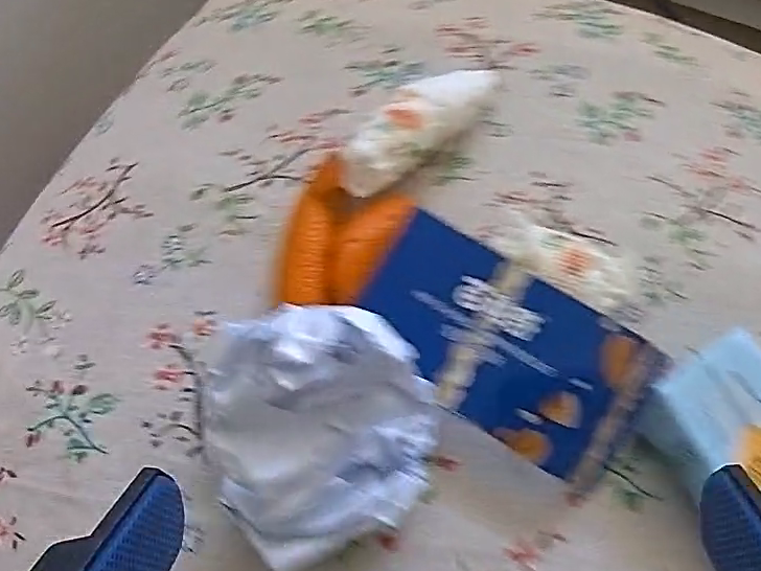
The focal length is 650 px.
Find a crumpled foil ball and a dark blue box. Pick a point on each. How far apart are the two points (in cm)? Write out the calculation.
Crumpled foil ball: at (315, 430), depth ≈ 16.7 cm
Dark blue box: at (507, 347), depth ≈ 21.4 cm
Difference across the image ≈ 5.8 cm
Depth difference = 21.4 − 16.7 = 4.7 cm
Straight-line distance = √(difference across the image² + depth difference²) = √(5.8² + 4.7²) = 7.5 cm
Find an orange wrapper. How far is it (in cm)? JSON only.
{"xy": [322, 240], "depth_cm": 24.3}
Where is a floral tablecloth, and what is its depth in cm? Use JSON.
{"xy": [758, 180], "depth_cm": 30.3}
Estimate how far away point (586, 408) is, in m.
0.208
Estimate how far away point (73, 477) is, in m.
0.198
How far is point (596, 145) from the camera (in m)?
0.297
